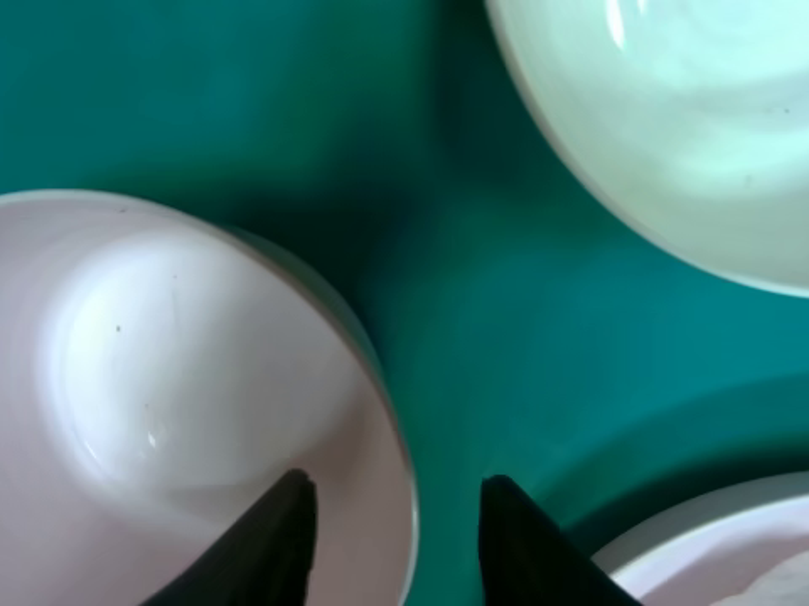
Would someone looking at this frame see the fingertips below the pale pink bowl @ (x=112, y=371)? yes
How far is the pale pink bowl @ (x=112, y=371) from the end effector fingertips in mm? approximately 93 mm
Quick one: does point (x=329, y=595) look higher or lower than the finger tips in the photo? lower
